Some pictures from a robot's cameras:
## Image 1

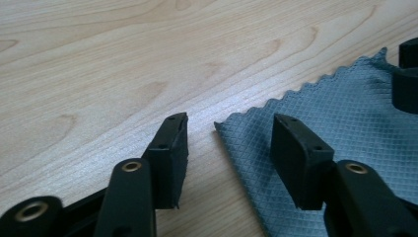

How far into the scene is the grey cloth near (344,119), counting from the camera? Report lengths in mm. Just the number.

110

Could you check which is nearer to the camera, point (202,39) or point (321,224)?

point (321,224)

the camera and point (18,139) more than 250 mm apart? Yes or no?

No.

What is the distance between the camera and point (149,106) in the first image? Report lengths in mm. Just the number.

118

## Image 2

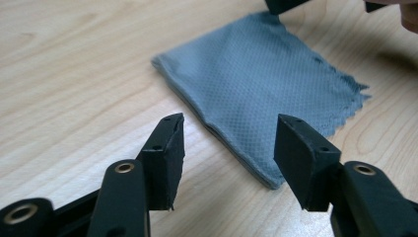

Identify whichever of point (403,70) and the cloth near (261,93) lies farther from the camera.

point (403,70)

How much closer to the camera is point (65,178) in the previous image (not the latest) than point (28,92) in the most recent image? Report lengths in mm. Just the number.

40

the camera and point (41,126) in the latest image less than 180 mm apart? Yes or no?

Yes.

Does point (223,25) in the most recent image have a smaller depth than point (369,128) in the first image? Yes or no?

No.

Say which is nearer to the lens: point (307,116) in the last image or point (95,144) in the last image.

point (95,144) in the last image

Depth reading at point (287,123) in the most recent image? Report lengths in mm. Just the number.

88

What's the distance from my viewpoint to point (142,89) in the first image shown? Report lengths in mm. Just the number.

122

